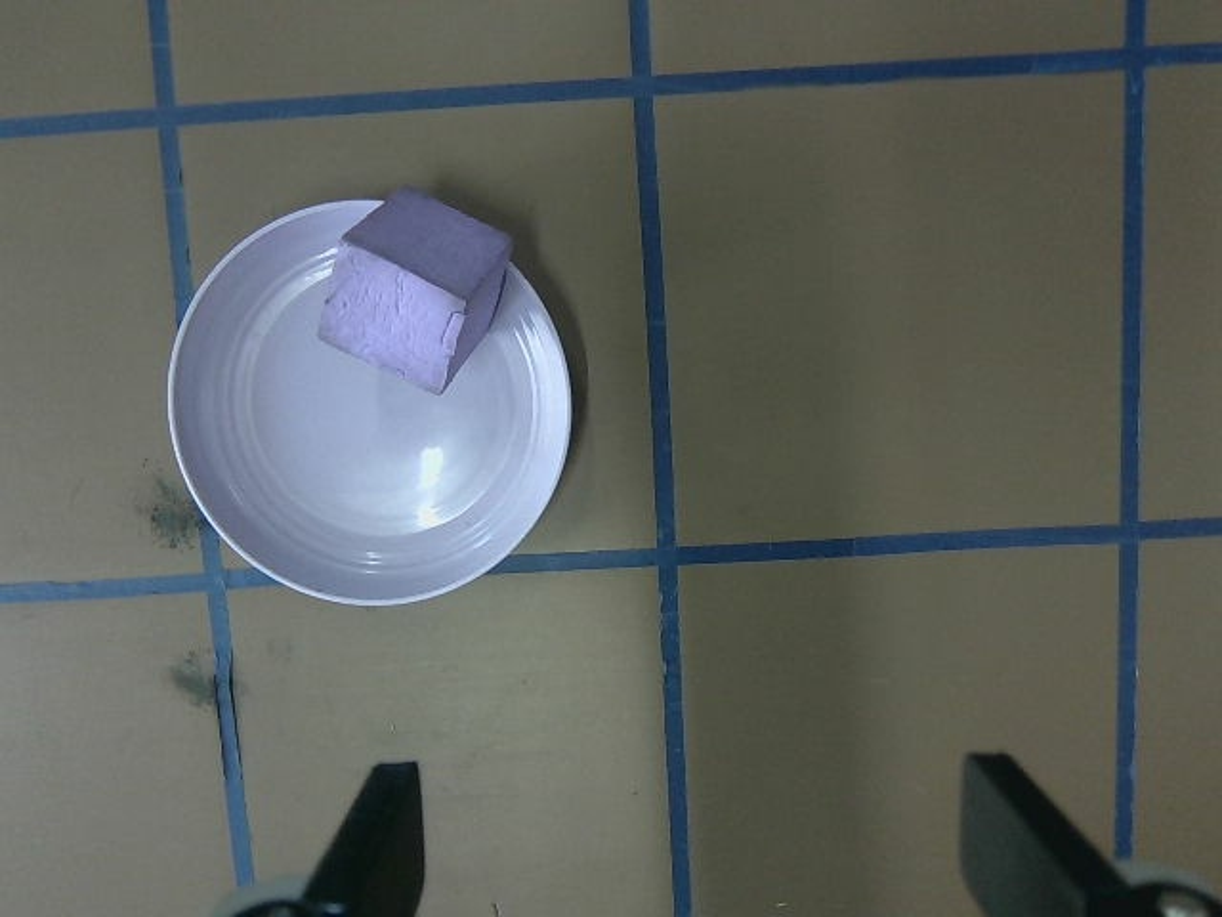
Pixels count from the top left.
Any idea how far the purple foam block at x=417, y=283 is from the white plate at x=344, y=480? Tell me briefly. roughly 0.138 meters
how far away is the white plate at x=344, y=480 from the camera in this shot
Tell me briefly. About 0.457 meters.
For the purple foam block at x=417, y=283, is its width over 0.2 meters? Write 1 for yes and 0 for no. 0
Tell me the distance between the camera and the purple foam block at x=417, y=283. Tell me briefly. Roughly 0.366 meters.
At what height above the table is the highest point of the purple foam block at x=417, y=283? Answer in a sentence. Its top is 0.085 meters up.
